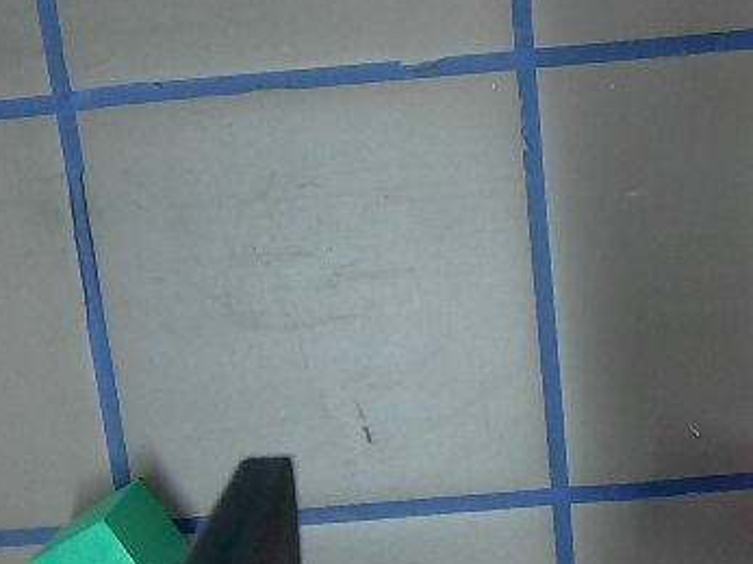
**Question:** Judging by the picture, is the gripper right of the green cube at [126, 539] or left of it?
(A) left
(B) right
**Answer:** B

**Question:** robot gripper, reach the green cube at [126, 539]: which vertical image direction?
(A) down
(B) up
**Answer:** A

